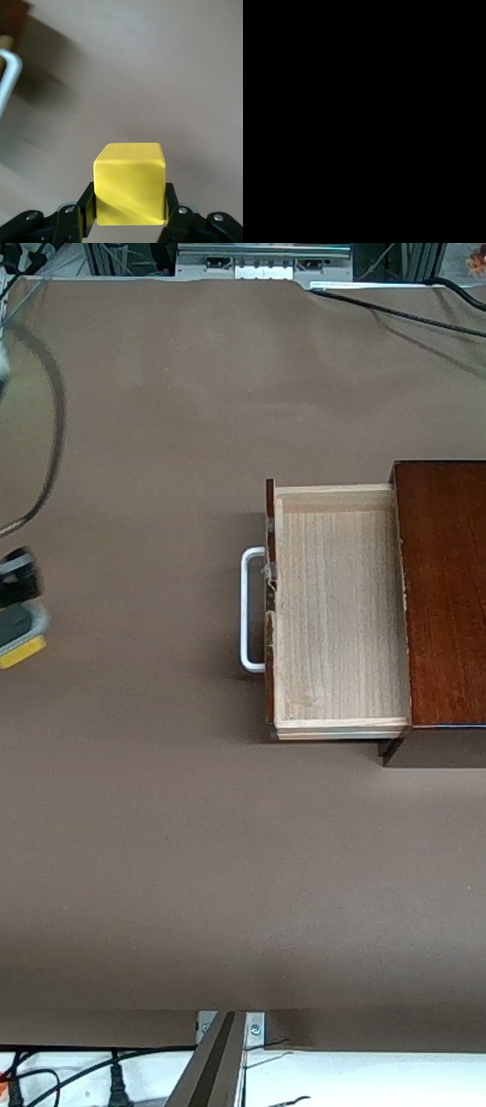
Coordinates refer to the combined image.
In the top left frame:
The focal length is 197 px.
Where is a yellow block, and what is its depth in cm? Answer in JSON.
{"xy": [129, 183], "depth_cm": 13.7}
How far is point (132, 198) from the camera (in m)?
0.138
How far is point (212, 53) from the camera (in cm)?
40.6
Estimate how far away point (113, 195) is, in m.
0.138
